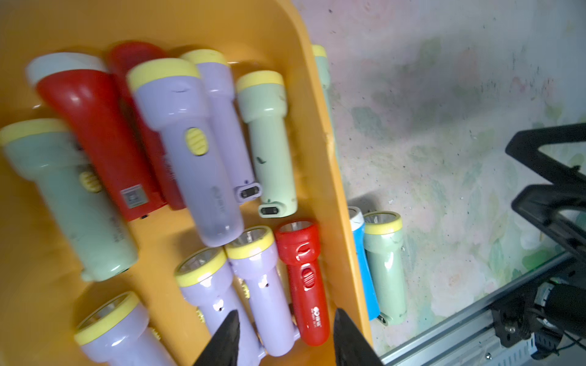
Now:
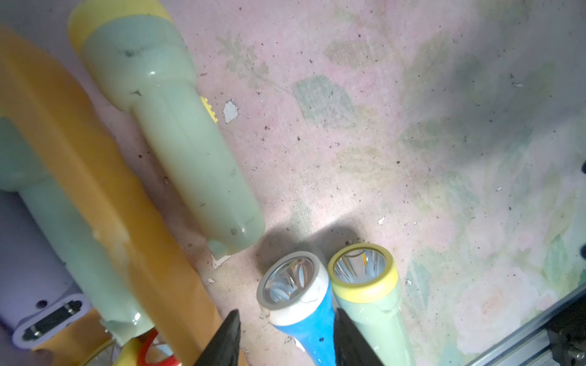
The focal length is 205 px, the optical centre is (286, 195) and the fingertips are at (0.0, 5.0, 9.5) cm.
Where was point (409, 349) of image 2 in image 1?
[404, 284]
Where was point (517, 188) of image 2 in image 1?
[472, 200]
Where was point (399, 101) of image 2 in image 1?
[407, 131]
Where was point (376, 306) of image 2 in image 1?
[389, 237]
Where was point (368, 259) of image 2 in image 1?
[383, 216]
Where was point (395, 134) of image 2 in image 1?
[403, 149]
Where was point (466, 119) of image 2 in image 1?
[444, 150]
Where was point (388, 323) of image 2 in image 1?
[395, 253]
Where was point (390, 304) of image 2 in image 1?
[397, 238]
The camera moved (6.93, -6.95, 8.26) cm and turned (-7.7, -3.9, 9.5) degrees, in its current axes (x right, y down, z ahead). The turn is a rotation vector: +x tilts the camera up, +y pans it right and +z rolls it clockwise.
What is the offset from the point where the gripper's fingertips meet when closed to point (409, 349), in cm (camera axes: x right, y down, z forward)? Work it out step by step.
Same point in image 1: (404, 284)
Lens distortion: small
Without the rotation = (404, 284) rotated by (7.7, 3.9, -9.5) degrees = (429, 235)
Disparity in y = 235 - 349 = -114 px
Pixels from centre = 235 - 195 = 40 px
Depth = (focal length * move down - pixels from centre * move ahead) / disparity = (205 * (-6.95) - 40 * 8.26) / (-114) = (-1424.75 - 330.4) / (-114) = -1755.15 / (-114) = 15.4 cm
Right of the camera ~ 9.3 cm
Down from the camera ~ 10.8 cm
Offset = (right, down, depth) - fingertips = (9.3, 10.8, 15.4) - (0.0, 5.0, 9.5) = (9.3, 5.8, 5.9) cm
Is that point where the fingertips would close? no
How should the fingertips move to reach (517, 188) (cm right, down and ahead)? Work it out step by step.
Same point in image 1: (472, 200)
Lens distortion: small
Without the rotation = (472, 200) rotated by (7.7, 3.9, -9.5) degrees = (498, 137)
Disparity in y = 137 - 188 = -51 px
Pixels from centre = 137 - 195 = -58 px
Depth = (focal length * move down - pixels from centre * move ahead) / disparity = (205 * (-6.95) - (-58) * 8.26) / (-51) = (-1424.75 - (-479.08)) / (-51) = -945.67 / (-51) = 18.5 cm
Right of the camera = (x - centre x) * depth / focal length = (517 - 286) * 18.5 / 205 = 20.8 cm
Down from the camera = (y - centre y) * depth / focal length = (188 - 195) * 18.5 / 205 = -0.6 cm
Offset = (right, down, depth) - fingertips = (20.8, -0.6, 18.5) - (0.0, 5.0, 9.5) = (20.8, -5.6, 9.0) cm
Is that point where the fingertips would close? no
